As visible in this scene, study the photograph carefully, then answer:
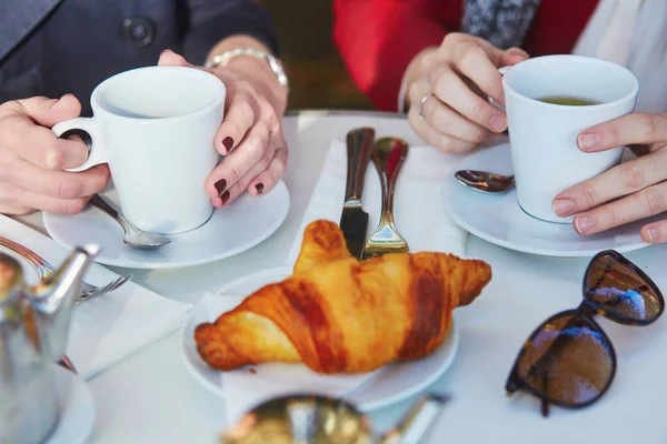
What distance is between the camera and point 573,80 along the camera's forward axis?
0.75 m

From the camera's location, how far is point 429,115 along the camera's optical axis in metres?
0.85

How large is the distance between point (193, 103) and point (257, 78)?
206mm

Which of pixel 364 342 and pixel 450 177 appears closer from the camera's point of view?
pixel 364 342

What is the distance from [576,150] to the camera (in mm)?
674

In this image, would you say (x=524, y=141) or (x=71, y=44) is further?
(x=71, y=44)

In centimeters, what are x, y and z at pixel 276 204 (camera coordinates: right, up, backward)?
(-6, 2, -74)

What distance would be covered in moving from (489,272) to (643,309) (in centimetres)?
13

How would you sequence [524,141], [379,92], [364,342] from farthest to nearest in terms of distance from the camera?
[379,92] → [524,141] → [364,342]

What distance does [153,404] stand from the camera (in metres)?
0.52

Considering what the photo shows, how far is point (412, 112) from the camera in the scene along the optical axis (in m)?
0.90

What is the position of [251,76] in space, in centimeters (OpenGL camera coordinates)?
(-10, 18, -89)

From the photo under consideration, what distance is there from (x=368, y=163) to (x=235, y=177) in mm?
192

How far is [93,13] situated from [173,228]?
0.54m

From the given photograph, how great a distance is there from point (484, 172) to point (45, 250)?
1.48 ft

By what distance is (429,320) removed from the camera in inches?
19.4

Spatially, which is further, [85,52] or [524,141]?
[85,52]

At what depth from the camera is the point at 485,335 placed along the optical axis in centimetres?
58

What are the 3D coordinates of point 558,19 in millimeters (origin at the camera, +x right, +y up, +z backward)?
(400, 360, -1300)

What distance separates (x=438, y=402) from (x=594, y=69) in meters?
0.45

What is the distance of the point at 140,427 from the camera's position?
0.50m

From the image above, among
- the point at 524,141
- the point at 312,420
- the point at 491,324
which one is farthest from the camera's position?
the point at 524,141

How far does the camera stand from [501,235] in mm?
684
